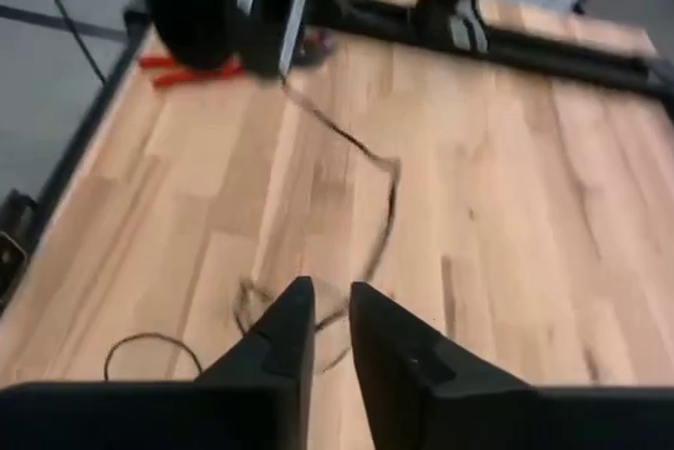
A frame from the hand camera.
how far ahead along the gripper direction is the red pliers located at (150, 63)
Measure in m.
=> 0.405
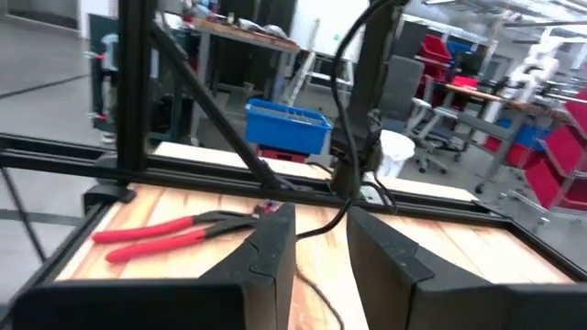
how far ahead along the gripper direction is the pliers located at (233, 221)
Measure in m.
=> 0.259
